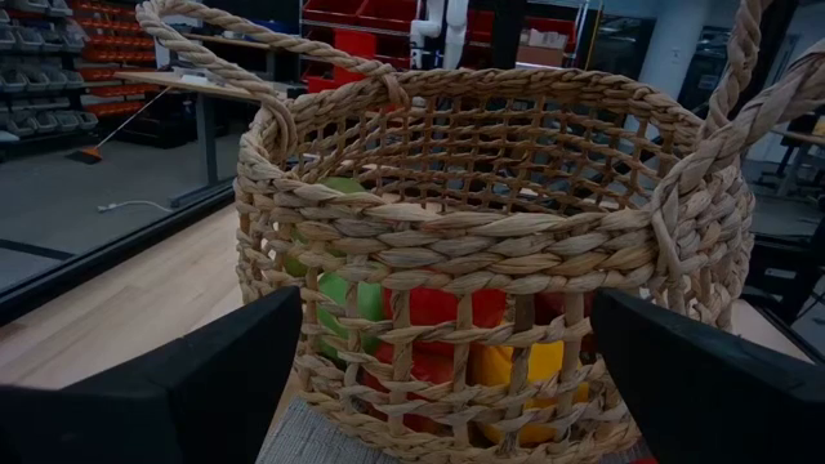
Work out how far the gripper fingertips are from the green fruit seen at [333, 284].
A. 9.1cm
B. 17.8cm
A. 9.1cm
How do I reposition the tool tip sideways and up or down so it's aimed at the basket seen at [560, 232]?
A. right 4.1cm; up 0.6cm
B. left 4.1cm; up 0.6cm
A. right 4.1cm; up 0.6cm
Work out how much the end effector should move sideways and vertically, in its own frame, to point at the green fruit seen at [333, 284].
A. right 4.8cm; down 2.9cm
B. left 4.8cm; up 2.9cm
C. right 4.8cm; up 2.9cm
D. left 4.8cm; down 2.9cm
D. left 4.8cm; down 2.9cm
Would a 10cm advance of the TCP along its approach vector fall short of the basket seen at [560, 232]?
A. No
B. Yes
A. No
